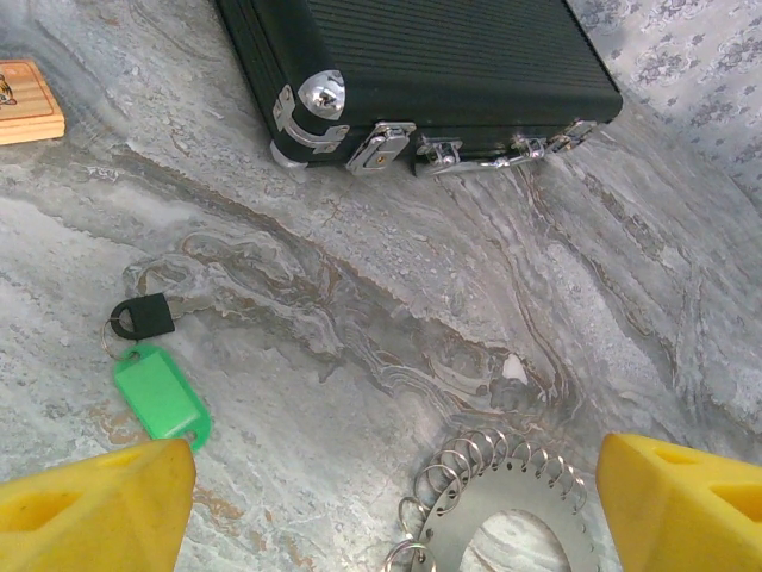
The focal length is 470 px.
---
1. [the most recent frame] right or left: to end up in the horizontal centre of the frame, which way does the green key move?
Right
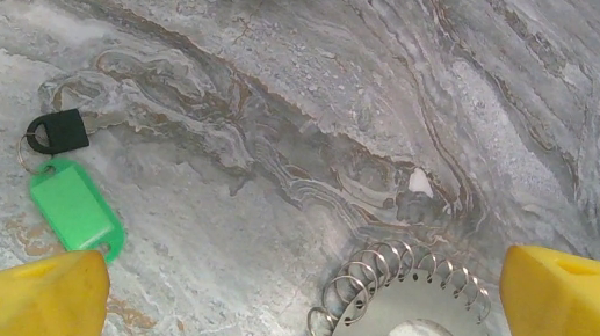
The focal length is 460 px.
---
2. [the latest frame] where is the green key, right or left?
Left
